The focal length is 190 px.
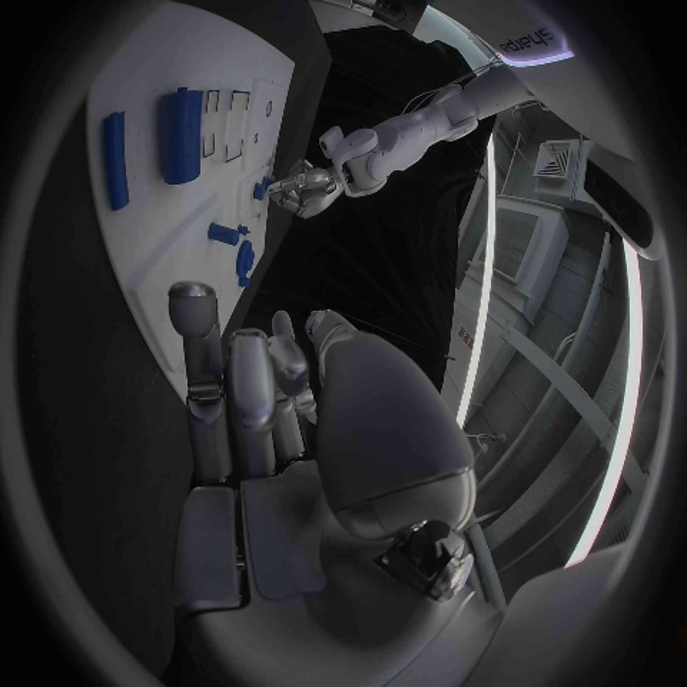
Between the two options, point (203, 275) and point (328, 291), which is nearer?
point (203, 275)

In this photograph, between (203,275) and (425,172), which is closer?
(203,275)

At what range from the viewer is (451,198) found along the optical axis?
1.05m

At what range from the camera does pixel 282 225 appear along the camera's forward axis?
0.68 meters

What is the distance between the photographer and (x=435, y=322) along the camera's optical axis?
3.560 feet

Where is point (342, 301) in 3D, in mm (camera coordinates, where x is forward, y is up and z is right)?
(948, 169, 22)

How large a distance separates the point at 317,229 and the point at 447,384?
2730 millimetres

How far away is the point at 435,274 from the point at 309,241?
2.509 ft

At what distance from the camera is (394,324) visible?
102.3cm

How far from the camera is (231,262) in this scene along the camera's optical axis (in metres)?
0.29

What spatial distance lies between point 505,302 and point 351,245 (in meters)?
2.34

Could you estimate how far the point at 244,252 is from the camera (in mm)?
326

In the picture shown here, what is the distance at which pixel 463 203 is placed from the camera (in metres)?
1.14

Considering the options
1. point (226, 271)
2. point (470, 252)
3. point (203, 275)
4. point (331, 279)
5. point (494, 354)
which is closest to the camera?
point (203, 275)

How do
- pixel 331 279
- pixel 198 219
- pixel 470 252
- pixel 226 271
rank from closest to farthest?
1. pixel 198 219
2. pixel 226 271
3. pixel 331 279
4. pixel 470 252

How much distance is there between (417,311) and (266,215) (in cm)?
89.4

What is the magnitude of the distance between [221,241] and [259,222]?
24.4cm

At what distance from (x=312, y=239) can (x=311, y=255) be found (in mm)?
63

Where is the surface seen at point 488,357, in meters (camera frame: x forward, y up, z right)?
(2.221, -0.149, 2.108)

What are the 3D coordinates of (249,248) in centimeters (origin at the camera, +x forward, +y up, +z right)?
(34.4, 15.3, -17.7)

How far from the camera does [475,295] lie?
2577 mm

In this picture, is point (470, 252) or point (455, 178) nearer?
point (455, 178)

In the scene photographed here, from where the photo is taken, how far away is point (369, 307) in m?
0.98
